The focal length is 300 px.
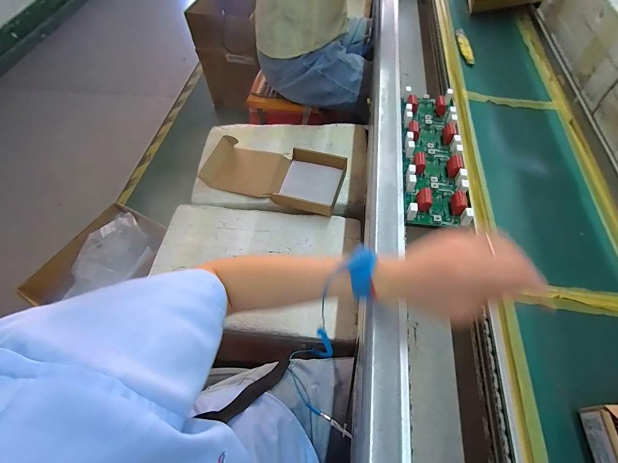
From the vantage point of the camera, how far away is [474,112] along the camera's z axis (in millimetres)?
543

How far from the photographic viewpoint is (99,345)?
0.164 m

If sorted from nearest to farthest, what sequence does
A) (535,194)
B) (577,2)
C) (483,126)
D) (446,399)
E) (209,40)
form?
(446,399) → (535,194) → (483,126) → (577,2) → (209,40)

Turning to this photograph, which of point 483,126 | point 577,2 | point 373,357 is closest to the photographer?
point 373,357

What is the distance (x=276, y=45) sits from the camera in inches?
35.45

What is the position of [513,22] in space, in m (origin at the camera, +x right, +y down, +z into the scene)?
(0.499, -0.512, 0.735)

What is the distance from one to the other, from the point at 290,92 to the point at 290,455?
0.959 metres

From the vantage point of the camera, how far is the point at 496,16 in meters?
0.753

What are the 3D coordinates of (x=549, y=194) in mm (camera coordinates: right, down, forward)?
(360, -55, 451)

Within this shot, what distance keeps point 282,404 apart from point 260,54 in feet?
3.196

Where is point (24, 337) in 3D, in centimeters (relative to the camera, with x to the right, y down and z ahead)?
(-13.6, 5.0, 14.4)

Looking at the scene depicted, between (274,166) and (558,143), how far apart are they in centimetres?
58.0

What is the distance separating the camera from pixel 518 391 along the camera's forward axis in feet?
1.012

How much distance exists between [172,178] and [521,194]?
177.4cm

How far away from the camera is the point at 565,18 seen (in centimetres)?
79.7

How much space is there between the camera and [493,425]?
0.320 metres

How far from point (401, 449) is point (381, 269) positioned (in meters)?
0.171

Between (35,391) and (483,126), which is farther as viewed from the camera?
(483,126)

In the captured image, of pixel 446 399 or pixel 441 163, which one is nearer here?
pixel 446 399

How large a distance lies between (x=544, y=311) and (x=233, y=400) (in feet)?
1.398

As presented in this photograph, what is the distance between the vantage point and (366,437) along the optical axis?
29.8 cm

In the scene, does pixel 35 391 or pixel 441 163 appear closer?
pixel 35 391

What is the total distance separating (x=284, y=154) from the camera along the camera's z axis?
820 millimetres
